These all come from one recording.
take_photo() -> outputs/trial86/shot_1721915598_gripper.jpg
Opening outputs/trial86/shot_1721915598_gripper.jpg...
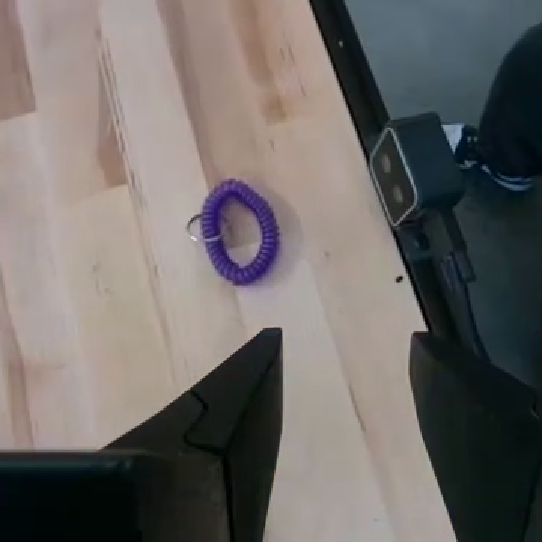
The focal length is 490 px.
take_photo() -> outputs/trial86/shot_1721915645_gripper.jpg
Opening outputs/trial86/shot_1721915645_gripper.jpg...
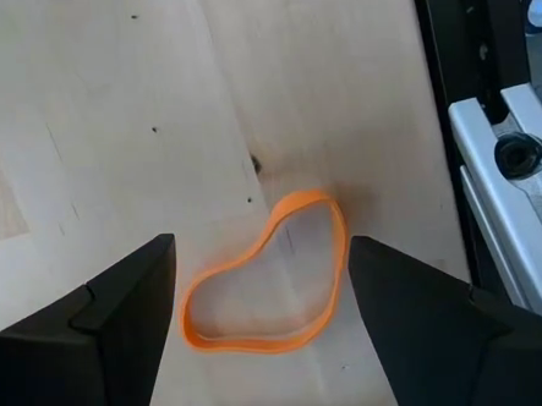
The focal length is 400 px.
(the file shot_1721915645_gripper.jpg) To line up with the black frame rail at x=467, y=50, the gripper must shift right.
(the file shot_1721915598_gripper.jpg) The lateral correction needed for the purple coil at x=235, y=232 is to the left.
